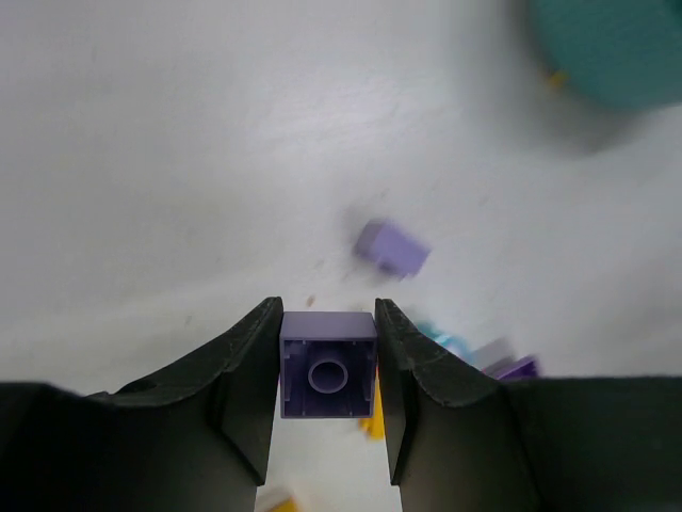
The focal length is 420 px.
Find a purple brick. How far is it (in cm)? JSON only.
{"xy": [327, 347], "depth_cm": 13.1}
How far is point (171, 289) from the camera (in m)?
0.231
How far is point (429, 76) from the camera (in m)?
0.254
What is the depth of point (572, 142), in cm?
28.2
